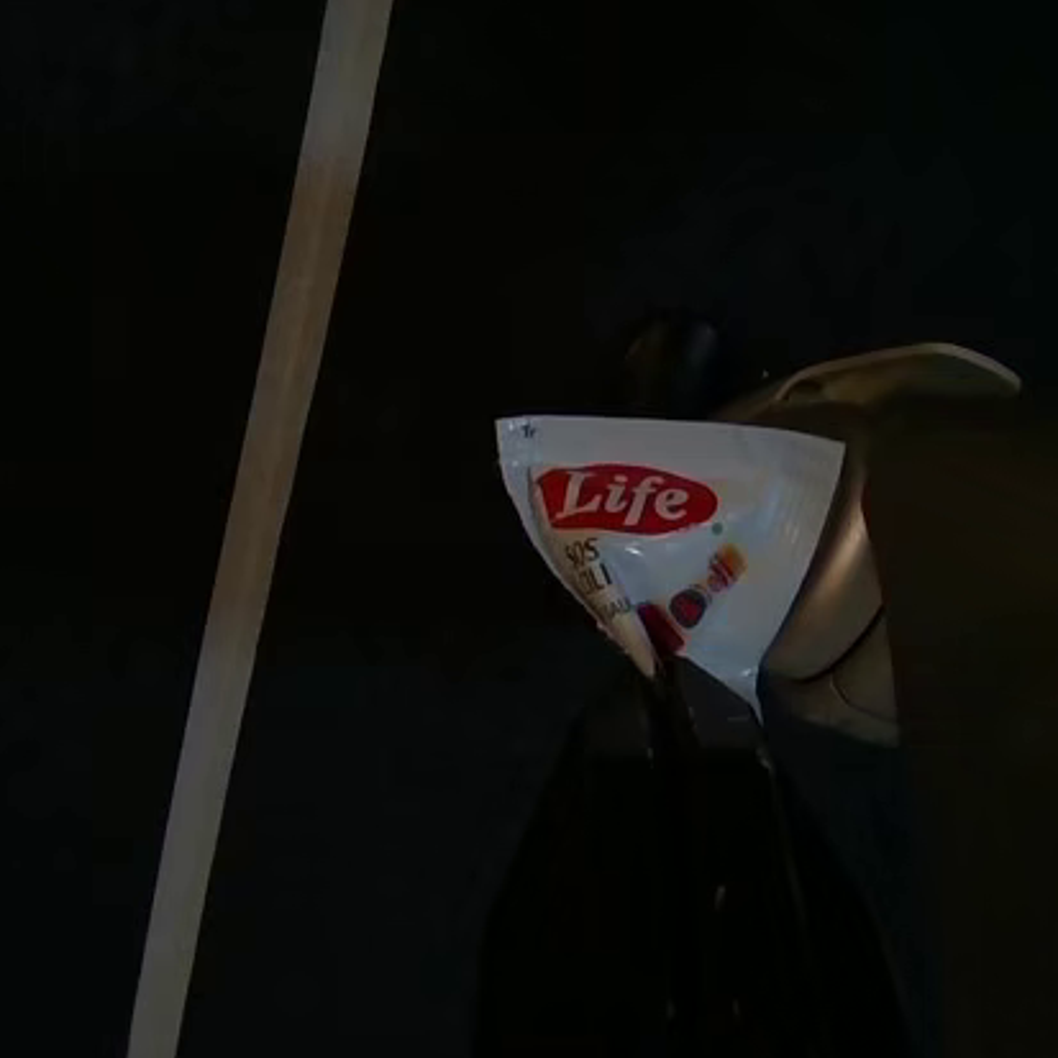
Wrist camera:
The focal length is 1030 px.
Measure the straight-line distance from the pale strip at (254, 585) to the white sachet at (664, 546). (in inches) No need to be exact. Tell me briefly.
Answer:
Close to 23 in.
